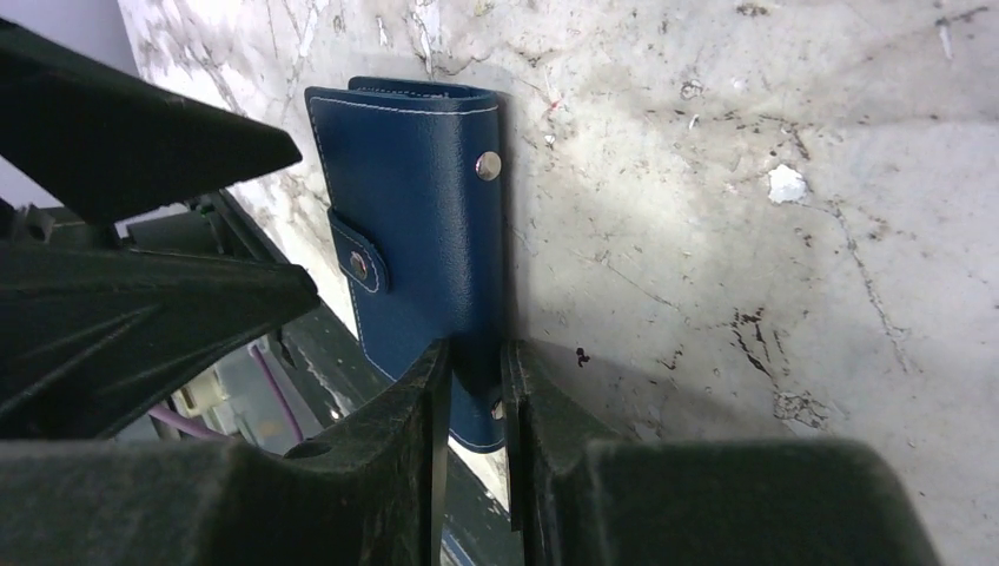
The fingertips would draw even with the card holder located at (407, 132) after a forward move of 26 millimetres.
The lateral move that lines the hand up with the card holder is 16 millimetres to the left.
